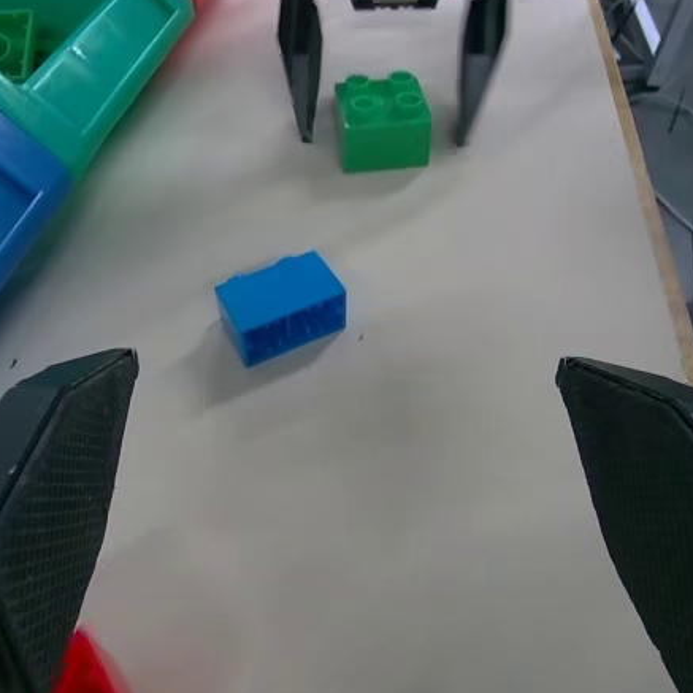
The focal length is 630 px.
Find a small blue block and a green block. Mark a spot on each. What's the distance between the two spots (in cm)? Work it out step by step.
Small blue block: at (278, 308), depth: about 17.1 cm
Green block: at (384, 114), depth: about 22.6 cm
Gap across the image: about 8.1 cm
Depth gap = 22.6 - 17.1 = 5.5 cm
Distance = sqrt(gap across the image^2 + depth gap^2) = sqrt(8.1^2 + 5.5^2) = 9.8 cm
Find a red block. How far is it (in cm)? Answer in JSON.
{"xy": [91, 689], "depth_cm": 10.6}
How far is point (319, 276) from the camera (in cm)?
17.7
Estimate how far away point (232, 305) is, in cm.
17.4
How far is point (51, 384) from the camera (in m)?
0.080
